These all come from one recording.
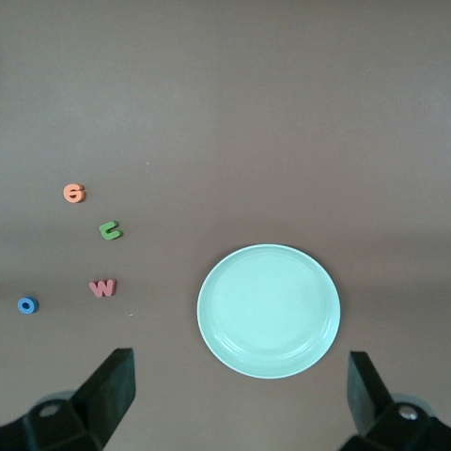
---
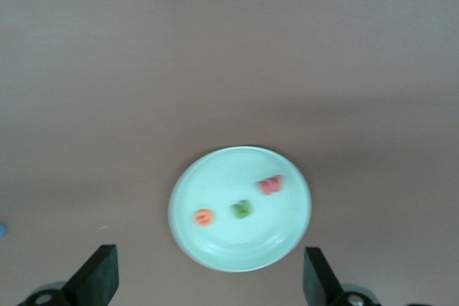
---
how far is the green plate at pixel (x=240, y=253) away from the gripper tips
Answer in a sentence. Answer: The straight-line distance between the gripper tips and the green plate at pixel (x=240, y=253) is 346 mm.
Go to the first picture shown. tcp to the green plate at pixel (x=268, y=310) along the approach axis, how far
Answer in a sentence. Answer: Moving straight along its axis, the tool tip reaches the level of the green plate at pixel (x=268, y=310) after 348 mm.
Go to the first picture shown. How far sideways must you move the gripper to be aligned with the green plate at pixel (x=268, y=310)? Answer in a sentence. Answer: Compared with the fingertips, the green plate at pixel (x=268, y=310) sits off to the side by 14 mm right.
